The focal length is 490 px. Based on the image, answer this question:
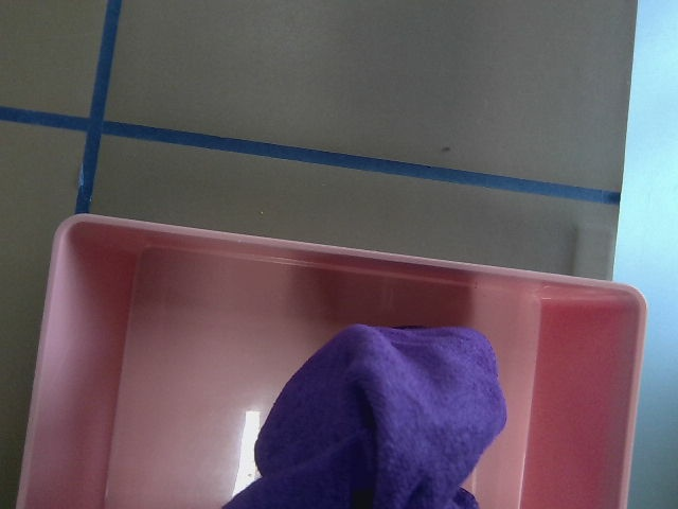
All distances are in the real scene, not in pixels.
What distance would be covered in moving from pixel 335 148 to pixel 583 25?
22.3cm

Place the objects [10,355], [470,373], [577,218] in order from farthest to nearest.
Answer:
[577,218] → [10,355] → [470,373]

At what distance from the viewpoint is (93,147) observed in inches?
14.03

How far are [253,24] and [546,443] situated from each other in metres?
0.377

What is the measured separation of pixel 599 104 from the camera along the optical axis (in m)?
0.388

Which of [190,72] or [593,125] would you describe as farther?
[593,125]

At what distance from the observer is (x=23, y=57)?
1.162ft

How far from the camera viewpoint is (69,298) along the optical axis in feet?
0.867

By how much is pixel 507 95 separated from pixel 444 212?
4.14 inches

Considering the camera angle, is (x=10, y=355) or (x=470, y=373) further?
(x=10, y=355)

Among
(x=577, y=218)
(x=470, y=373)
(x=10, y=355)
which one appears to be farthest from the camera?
(x=577, y=218)

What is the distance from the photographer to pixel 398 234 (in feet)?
1.221

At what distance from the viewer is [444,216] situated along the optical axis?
1.231 ft

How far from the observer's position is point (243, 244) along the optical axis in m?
0.283

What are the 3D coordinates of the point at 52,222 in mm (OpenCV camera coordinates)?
(-207, -22, 352)

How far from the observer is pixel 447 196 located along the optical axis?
376 millimetres

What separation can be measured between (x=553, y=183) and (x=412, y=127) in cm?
11.9

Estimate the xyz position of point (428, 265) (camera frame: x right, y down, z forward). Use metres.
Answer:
(0.051, 0.007, 0.286)

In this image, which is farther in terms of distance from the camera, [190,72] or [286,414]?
[190,72]

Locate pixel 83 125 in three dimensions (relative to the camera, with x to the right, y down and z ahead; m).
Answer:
(-0.187, -0.093, 0.356)

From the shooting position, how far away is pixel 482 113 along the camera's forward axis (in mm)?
380

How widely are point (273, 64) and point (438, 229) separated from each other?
0.176 meters

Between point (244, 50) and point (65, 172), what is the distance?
6.23 inches
